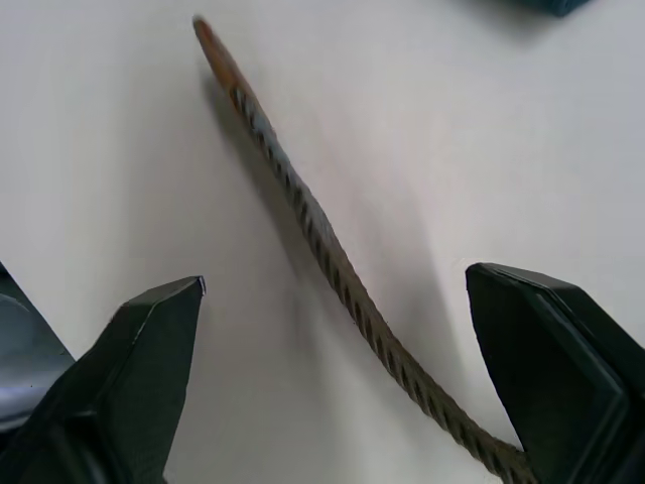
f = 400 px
Operator: Now find how far the strap at pixel 324,242 is from the point at 340,455. (in m) Just the number.
Robot: 0.058
Operator: How far is it from the point at 333,146 over to the point at 366,386? (in m) Just the number.
Robot: 0.073
Operator: Tell me how far into the scene the strap at pixel 324,242 sits, measured from the camera. (in m) Just the number.
Robot: 0.108
Operator: What depth does the camera see the point at 354,122 at? (in m) Just the number.
Robot: 0.126
Operator: Please give distance of the point at 488,439 from the point at 354,122. (in m) Just the number.
Robot: 0.098
Operator: depth from camera for the point at 340,455
(in m) Just the number.
Robot: 0.105
Operator: When you look at this picture and think about how far things are from the camera, which would you say is nearer, the point at 333,146 or the point at 488,439?
Robot: point at 488,439
Operator: Estimate the camera's range to the point at 359,401. (in m) Just the number.
Robot: 0.107
